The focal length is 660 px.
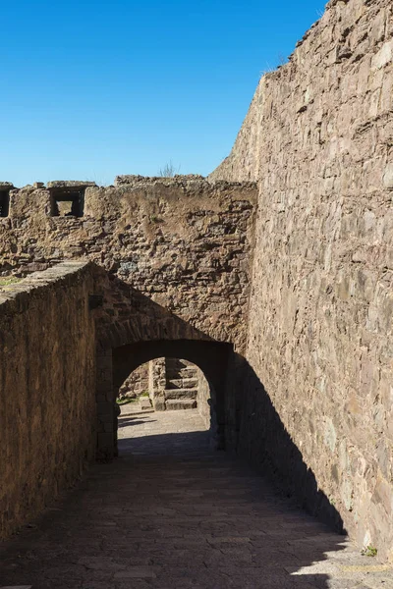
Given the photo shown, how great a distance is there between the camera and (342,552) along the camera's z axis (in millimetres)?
4281

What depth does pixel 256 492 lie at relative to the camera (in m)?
7.13

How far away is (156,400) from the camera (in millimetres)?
15969

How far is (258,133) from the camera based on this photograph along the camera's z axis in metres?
9.20

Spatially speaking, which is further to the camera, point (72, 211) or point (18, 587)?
point (72, 211)

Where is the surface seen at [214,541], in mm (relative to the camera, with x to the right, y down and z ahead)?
(123, 1675, 4492)

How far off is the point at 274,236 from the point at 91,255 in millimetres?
2965

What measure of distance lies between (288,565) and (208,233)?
6.54 meters

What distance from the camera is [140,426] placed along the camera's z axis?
568 inches

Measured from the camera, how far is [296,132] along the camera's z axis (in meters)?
7.02

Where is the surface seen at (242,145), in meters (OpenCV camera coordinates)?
(0.77, -2.52, 11.22)

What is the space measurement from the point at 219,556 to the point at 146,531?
3.34 feet

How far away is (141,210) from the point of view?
9.79 m

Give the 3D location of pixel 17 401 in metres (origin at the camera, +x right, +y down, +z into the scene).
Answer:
(-1.28, 0.77, 4.74)

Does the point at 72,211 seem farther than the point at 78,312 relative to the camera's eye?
Yes

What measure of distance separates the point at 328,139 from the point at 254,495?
3699mm

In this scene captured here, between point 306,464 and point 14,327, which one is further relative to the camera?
point 306,464

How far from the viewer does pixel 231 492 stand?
283 inches

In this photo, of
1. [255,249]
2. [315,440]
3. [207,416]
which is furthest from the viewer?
[207,416]

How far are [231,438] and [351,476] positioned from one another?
583 cm

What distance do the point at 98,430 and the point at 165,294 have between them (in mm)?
2258

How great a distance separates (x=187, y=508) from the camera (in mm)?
6086

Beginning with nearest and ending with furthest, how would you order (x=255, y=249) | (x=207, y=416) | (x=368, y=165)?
(x=368, y=165), (x=255, y=249), (x=207, y=416)
